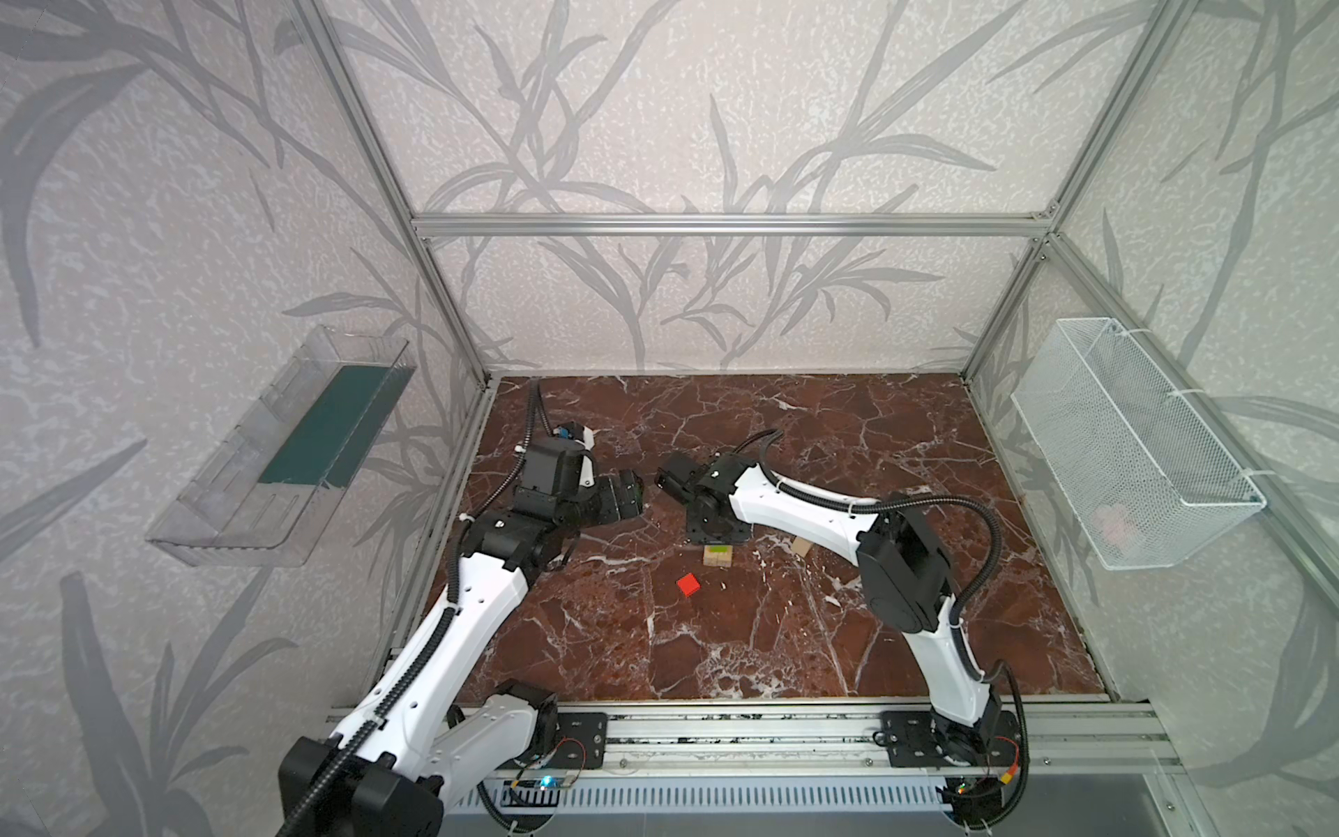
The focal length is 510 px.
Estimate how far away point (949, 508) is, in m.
1.012
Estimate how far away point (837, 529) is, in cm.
55.8
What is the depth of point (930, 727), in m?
0.752
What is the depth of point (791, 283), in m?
1.103
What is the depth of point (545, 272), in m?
1.069
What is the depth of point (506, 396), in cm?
120.7
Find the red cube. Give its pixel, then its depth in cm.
(688, 583), 90.3 cm
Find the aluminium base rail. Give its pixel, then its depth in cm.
(755, 737), 76.6 cm
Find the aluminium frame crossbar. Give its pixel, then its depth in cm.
(424, 225), 95.5 cm
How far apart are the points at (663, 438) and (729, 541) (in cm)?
36.2
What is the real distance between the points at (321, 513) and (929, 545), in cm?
71.2
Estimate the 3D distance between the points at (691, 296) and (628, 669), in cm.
73.9
